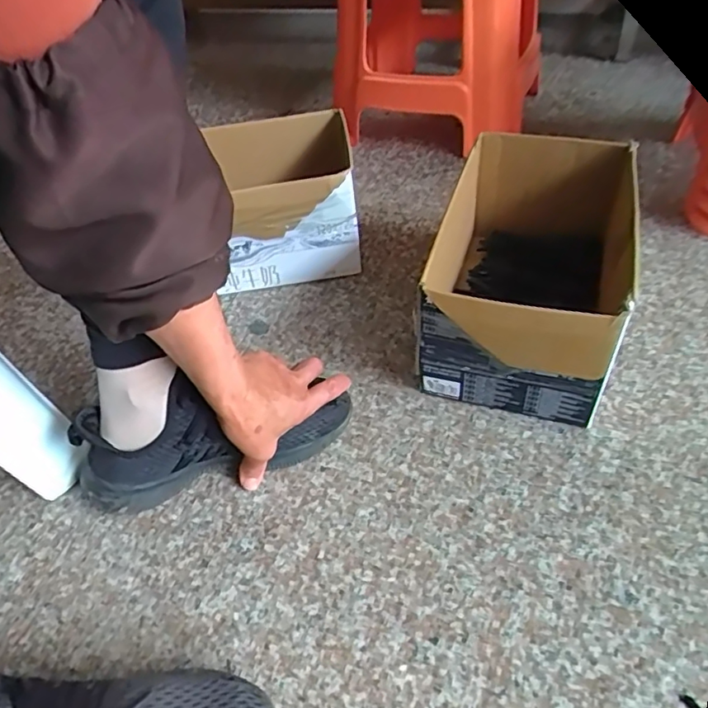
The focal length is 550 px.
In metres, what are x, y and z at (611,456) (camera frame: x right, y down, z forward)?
(0.227, 0.091, 0.489)

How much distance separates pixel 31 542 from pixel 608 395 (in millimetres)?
545

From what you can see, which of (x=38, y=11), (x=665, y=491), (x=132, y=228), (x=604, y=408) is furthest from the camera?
(x=604, y=408)

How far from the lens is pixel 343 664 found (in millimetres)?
401

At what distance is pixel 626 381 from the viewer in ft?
1.78

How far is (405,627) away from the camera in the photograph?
41.3 cm

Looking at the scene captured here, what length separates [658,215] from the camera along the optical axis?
70.6cm

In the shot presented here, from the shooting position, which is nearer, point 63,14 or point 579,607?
point 63,14

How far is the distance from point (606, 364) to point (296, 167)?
58.4cm

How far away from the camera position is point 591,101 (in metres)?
0.92

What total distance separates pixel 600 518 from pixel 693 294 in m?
0.30

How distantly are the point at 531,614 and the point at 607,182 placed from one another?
0.45 meters

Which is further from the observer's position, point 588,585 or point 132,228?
point 588,585

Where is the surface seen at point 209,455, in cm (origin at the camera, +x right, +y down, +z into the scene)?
(-12.6, 8.8, 48.2)

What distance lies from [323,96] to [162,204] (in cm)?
88.8

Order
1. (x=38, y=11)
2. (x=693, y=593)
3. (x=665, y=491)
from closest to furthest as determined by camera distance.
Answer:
(x=38, y=11) < (x=693, y=593) < (x=665, y=491)

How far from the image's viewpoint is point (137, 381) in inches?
17.32

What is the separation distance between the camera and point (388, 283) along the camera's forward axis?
0.69 m

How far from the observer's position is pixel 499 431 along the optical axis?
1.710ft

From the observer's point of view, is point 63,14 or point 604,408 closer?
point 63,14

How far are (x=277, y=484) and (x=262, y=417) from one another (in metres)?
0.09

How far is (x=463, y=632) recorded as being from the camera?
0.41 metres

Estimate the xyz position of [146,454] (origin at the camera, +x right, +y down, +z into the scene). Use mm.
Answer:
(-172, 83, 459)
